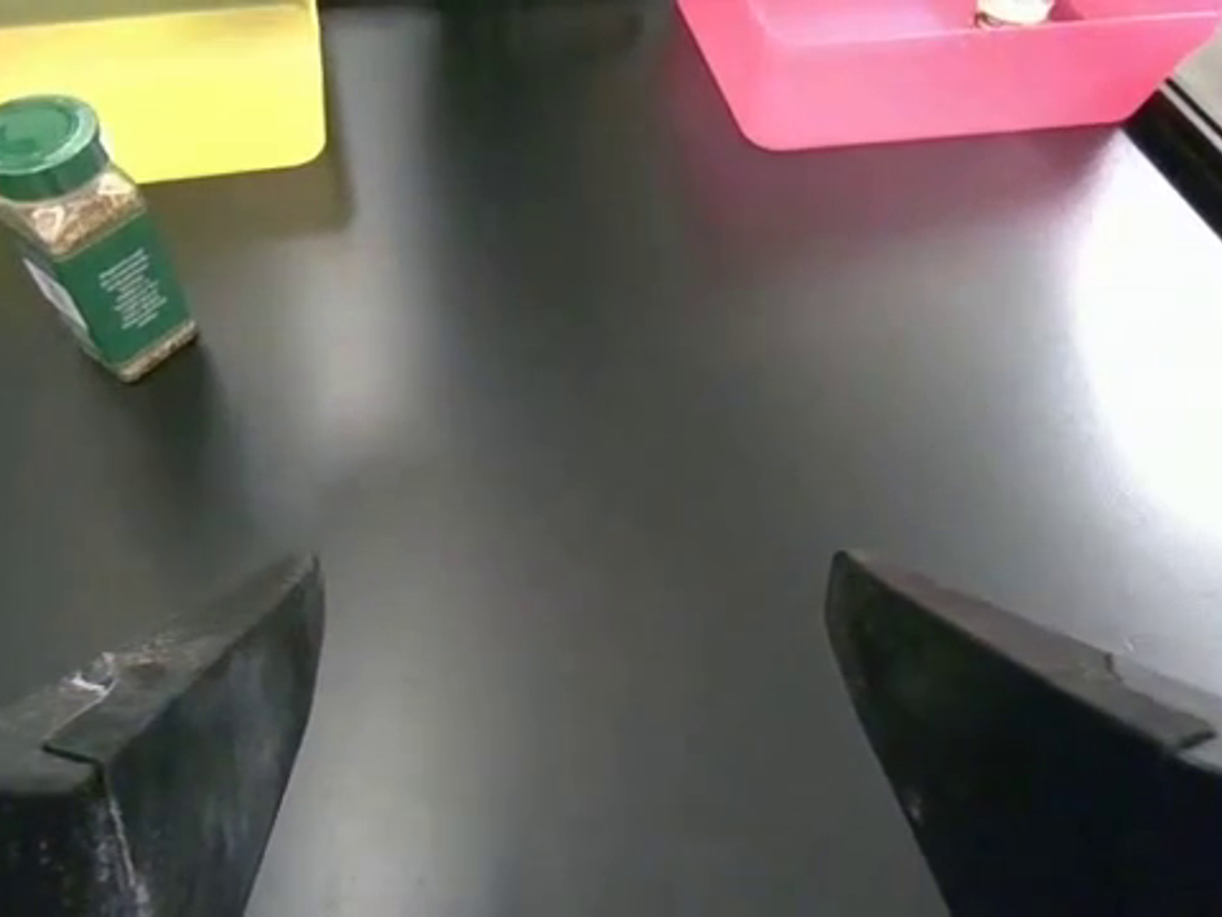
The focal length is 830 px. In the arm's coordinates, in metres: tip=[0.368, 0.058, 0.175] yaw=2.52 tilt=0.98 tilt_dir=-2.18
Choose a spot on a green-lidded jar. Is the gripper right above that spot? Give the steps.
Green-lidded jar: at (67, 199)
Spot straight below the gripper: (562, 856)
Offset right in the picture ≈ -0.171 m
Offset up in the picture ≈ 0.194 m
Picture right, in the arm's axes = (cos(yaw), sin(yaw)) = (cos(2.52), sin(2.52)) = (-0.813, 0.582)
Picture up, in the arm's axes = (-sin(yaw), cos(yaw)) = (-0.582, -0.813)
Move = offset right × picture right + offset up × picture up = -0.171 × (-0.813, 0.582) + 0.194 × (-0.582, -0.813) = (0.026, -0.257) m
Target = tip + move = (0.368, 0.058) + (0.026, -0.257) = (0.394, -0.199) m
Length of the move = √(0.026² + (-0.257)²) = 0.258 m
Lined up (within 0.02 m)? 0.258 ≥ 0.02, so no
